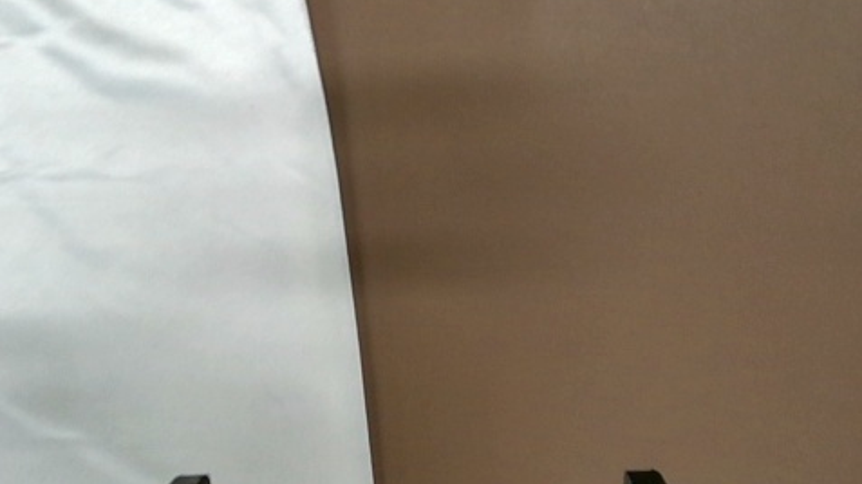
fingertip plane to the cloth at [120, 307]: 31.8 cm
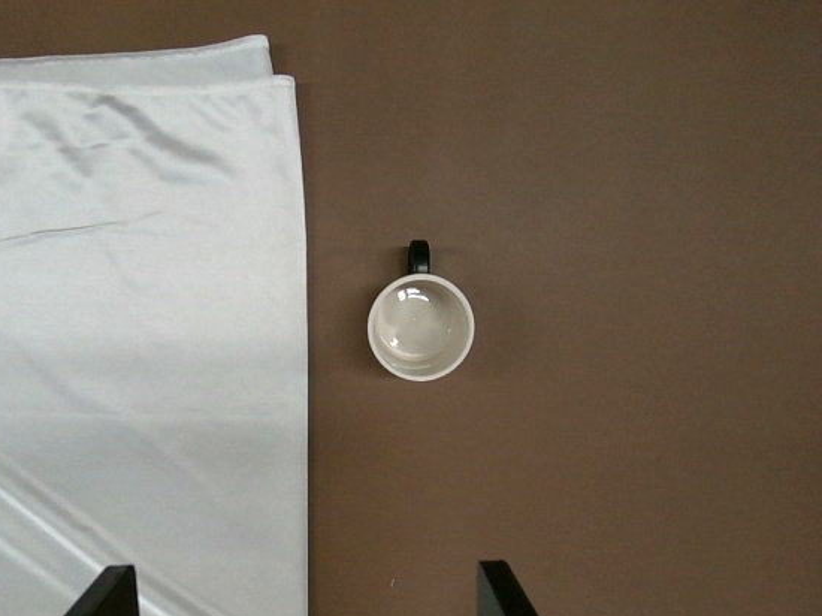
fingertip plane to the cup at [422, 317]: 43.7 cm
